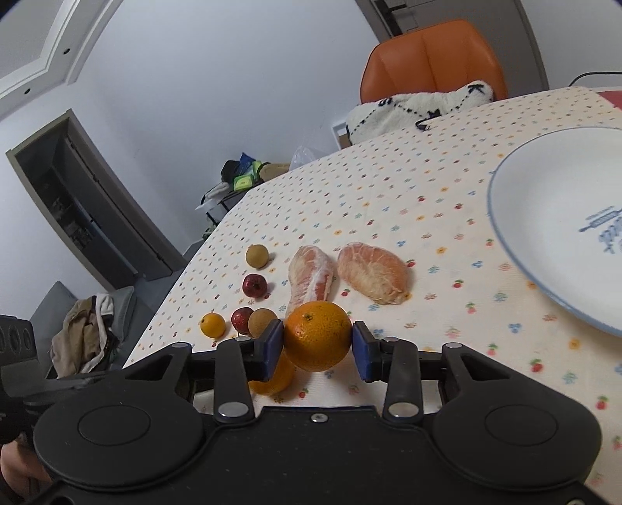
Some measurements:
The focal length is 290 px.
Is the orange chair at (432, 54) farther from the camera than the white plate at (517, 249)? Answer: Yes.
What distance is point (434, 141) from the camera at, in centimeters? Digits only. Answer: 35.0
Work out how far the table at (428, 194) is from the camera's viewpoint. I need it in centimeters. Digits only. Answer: 26.7
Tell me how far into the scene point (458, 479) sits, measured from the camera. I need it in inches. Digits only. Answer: 1.4
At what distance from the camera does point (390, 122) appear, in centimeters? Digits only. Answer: 73.4
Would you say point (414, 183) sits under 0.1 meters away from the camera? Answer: No.
